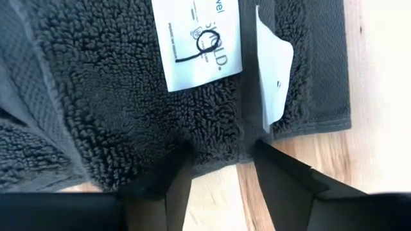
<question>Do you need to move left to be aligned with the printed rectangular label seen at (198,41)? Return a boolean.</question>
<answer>true</answer>
